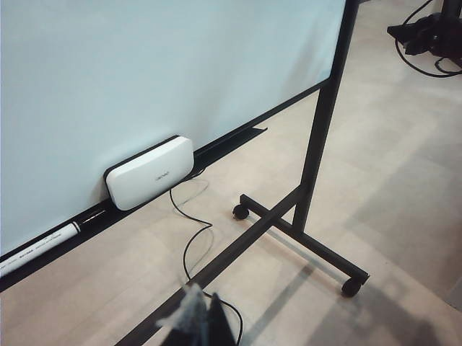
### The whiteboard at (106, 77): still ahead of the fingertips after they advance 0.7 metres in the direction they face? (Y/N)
N

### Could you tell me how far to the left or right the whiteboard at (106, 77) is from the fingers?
Probably 13.5 centimetres to the left.

